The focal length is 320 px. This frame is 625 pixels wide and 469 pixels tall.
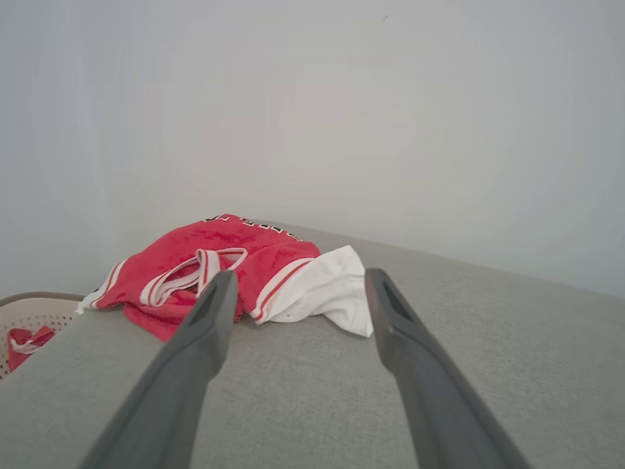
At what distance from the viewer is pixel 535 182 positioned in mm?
584

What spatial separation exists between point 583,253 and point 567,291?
1.074 feet

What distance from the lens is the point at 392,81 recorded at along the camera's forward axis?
54.4 cm

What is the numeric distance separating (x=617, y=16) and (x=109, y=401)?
0.81m

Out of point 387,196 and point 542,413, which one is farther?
point 387,196

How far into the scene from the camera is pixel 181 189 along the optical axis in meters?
0.70

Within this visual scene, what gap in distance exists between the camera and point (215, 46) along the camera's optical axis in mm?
556

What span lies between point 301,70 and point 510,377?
534mm

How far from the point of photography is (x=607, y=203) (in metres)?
0.58

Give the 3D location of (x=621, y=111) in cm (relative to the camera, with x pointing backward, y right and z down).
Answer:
(-51.1, 51.6, -20.6)

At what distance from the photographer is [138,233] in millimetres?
780

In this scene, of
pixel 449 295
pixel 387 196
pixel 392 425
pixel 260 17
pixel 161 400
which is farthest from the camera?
pixel 387 196

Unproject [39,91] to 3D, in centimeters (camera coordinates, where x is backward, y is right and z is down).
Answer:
(-55.9, -51.2, -26.8)

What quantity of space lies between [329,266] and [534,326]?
22.4cm

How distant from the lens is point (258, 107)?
595 millimetres

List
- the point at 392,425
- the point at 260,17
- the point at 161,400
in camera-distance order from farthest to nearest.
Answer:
the point at 260,17, the point at 392,425, the point at 161,400

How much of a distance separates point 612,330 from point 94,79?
0.91 m

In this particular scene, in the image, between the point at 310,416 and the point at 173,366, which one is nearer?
the point at 173,366

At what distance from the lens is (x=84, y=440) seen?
218 millimetres

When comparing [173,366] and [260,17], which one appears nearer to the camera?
[173,366]

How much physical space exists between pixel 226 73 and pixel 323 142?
0.22 meters

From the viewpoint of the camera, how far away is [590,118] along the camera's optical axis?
0.52 meters

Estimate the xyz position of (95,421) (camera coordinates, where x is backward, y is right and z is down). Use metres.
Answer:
(-0.230, -0.161, 0.139)
